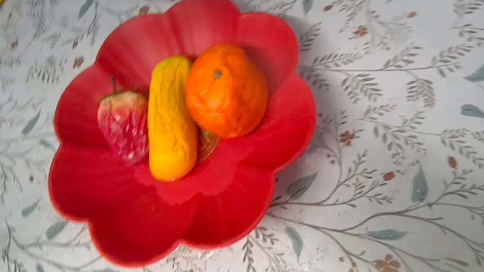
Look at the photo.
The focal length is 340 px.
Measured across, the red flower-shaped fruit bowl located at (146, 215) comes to 0.24 meters.
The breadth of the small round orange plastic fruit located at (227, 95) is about 0.07 meters.
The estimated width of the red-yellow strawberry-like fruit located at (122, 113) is 0.05 meters.
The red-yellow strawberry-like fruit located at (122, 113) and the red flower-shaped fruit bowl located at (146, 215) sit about 0.09 meters from each other.
